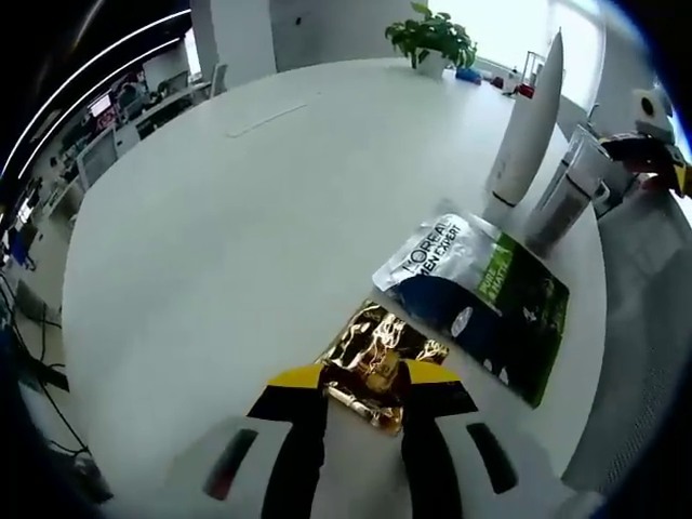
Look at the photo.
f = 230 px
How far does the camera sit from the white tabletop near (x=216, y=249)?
0.175m
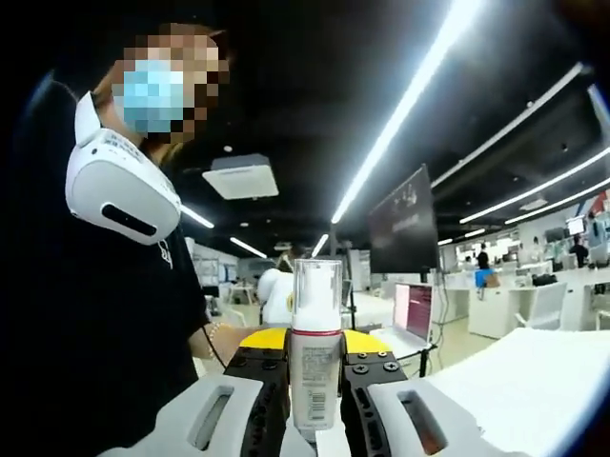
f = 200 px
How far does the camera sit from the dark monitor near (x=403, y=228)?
0.747m
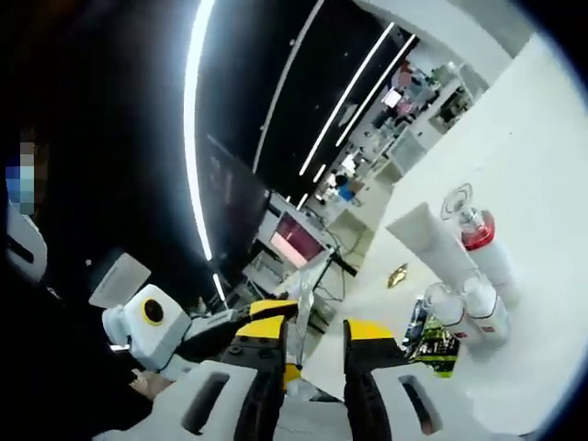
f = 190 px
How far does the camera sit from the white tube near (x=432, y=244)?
0.166m
